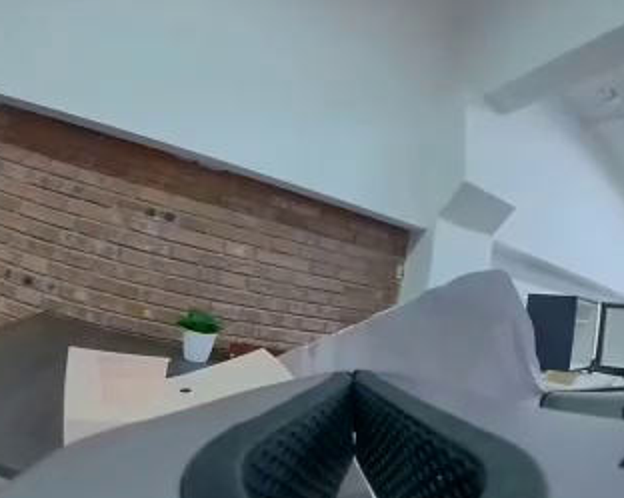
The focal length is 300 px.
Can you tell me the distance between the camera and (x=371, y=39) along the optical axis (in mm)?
1316

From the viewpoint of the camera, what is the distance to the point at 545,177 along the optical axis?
70.54 inches

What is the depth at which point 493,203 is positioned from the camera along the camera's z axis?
1274 mm

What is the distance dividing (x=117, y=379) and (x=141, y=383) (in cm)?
6.0

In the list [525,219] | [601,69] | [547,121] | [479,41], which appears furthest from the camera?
[547,121]

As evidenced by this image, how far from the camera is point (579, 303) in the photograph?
1397mm

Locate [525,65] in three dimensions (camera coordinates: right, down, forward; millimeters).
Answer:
(983, -873, 1060)

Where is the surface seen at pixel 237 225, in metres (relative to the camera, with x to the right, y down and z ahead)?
(-0.298, -0.094, 1.193)

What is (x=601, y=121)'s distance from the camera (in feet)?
6.669

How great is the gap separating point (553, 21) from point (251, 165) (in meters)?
1.517

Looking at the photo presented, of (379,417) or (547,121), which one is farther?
(547,121)

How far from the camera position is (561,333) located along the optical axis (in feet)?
4.701

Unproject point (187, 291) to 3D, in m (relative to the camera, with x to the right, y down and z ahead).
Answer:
(-0.470, 0.159, 1.113)

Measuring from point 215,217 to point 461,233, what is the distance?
1122 mm

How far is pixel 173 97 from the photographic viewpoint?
38.91 inches

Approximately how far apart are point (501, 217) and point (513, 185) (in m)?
0.179

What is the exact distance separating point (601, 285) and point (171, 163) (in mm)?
3457

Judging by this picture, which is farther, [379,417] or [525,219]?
[525,219]

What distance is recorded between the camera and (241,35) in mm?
1083

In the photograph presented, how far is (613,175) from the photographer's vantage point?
7.988ft

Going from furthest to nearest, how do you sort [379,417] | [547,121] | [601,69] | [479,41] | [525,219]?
[547,121], [525,219], [479,41], [601,69], [379,417]

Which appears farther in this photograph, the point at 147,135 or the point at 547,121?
the point at 547,121

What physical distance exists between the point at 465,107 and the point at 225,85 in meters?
1.080
